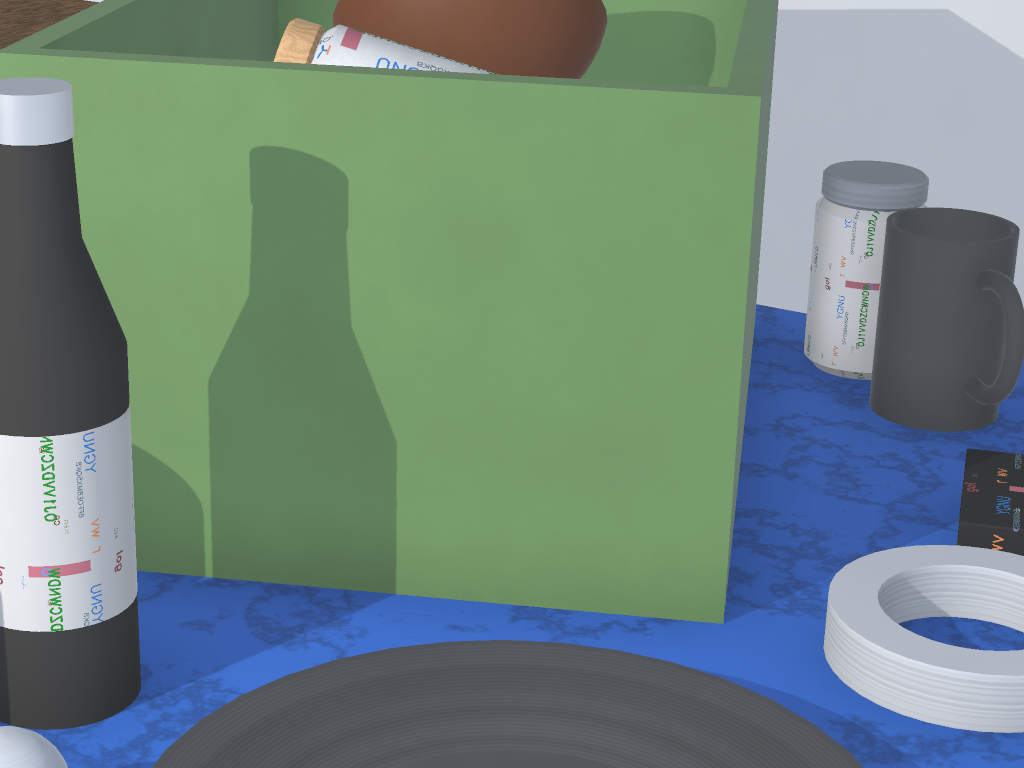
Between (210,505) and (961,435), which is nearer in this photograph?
(210,505)

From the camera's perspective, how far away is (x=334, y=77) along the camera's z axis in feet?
2.532

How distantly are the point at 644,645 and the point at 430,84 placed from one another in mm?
239

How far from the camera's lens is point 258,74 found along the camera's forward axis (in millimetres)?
776

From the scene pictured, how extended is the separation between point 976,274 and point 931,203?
34.1 cm

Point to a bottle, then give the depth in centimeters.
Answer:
(60, 439), 69.4 centimeters

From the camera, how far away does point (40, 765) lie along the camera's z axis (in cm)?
64.0

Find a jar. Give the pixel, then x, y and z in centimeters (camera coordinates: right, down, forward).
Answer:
(853, 260), at (18.4, -6.7, 108.3)

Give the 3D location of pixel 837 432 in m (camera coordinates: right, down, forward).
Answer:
(0.168, 0.025, 1.033)

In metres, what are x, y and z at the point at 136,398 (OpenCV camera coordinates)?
(-0.156, 0.006, 0.830)

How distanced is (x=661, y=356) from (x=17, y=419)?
0.251 meters

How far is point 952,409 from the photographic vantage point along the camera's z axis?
1.034m

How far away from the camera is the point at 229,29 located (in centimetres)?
106.6

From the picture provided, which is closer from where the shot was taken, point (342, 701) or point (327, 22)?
point (342, 701)

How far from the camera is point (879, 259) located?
3.542ft

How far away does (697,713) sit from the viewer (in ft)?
2.381

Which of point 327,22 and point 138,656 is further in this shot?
point 327,22

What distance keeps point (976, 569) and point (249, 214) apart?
13.04 inches

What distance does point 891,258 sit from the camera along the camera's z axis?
1.031 meters
